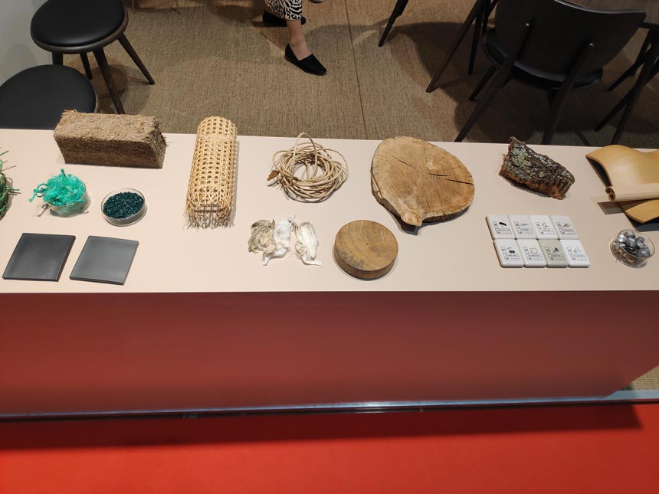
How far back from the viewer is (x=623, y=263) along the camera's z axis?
1224 millimetres

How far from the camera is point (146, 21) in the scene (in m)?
2.88

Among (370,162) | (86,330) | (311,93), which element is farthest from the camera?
(311,93)

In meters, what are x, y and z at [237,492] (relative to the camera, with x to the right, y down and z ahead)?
(-0.31, 0.84, 1.46)

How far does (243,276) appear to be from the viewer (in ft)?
3.57

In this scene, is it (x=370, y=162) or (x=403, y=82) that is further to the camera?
(x=403, y=82)

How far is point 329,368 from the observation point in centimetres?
144

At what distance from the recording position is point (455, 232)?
1234 mm

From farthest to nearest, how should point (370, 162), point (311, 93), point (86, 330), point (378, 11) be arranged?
point (378, 11) → point (311, 93) → point (370, 162) → point (86, 330)

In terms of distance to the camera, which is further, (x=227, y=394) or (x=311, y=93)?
(x=311, y=93)

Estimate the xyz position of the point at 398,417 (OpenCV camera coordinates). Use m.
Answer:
(0.27, 0.66, 1.66)

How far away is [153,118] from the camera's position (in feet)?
4.06

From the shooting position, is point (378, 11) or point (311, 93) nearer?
point (311, 93)

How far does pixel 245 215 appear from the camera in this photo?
1.21 m

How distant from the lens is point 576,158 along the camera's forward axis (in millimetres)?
1475

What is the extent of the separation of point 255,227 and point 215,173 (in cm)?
19

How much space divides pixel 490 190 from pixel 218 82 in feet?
6.23

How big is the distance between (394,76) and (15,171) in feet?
7.20

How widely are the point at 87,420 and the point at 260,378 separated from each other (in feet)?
2.18

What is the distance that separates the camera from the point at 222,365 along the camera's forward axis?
137 cm

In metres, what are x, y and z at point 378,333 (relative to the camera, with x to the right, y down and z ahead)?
(0.14, 0.26, 1.28)

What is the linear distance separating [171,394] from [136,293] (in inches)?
24.2

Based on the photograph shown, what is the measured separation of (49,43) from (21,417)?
1.50m
